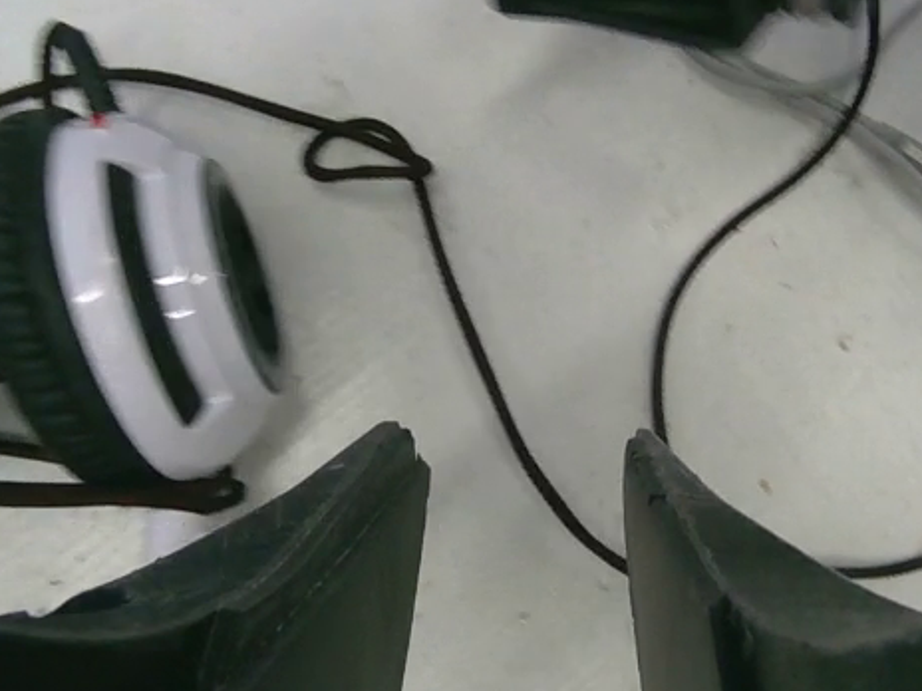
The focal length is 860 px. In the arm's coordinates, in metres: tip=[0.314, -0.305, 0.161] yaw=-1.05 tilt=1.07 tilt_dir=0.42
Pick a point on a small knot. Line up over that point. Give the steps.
Small knot: pixel (366, 134)
Going straight down, the gripper lands at: (449, 467)
Offset right in the image ≈ -0.034 m
Offset up in the image ≈ 0.114 m
Image right, in the arm's axes = (cos(yaw), sin(yaw)) = (cos(-1.05), sin(-1.05)) = (0.498, -0.867)
Image up, in the arm's axes = (-sin(yaw), cos(yaw)) = (0.867, 0.498)
Move = offset right × image right + offset up × image up = -0.034 × (0.498, -0.867) + 0.114 × (0.867, 0.498) = (0.082, 0.086) m
Goal = tip + move = (0.314, -0.305) + (0.082, 0.086) = (0.396, -0.219) m
Length of the move = √(0.082² + 0.086²) = 0.119 m
Lined up already (within 0.02 m)? 0.119 ≥ 0.02, so no
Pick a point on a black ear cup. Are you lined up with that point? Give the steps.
Black ear cup: pixel (26, 328)
Going straight down, the gripper lands at: (449, 467)
Offset right in the image ≈ -0.099 m
Offset up in the image ≈ 0.024 m
Image right, in the arm's axes = (cos(yaw), sin(yaw)) = (cos(-1.05), sin(-1.05)) = (0.498, -0.867)
Image up, in the arm's axes = (-sin(yaw), cos(yaw)) = (0.867, 0.498)
Move = offset right × image right + offset up × image up = -0.099 × (0.498, -0.867) + 0.024 × (0.867, 0.498) = (-0.028, 0.098) m
Goal = tip + move = (0.314, -0.305) + (-0.028, 0.098) = (0.286, -0.207) m
Length of the move = √((-0.028)² + 0.098²) = 0.102 m
Lined up (within 0.02 m)? 0.102 ≥ 0.02, so no
